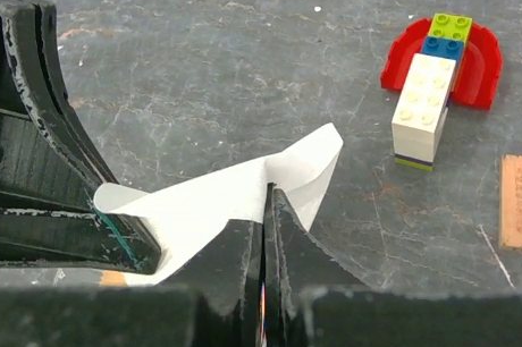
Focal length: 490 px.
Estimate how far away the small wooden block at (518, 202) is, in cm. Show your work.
Actual span ≈ 7.4 cm
Endpoints: (518, 155), (518, 248)
Apparent span = 248 - 155 = 93 px
Distance = focal length * actual span / apparent span = 490 * 7.4 / 93 = 39.0 cm
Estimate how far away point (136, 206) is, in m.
0.188
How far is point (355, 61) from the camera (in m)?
0.485
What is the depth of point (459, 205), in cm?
40.0
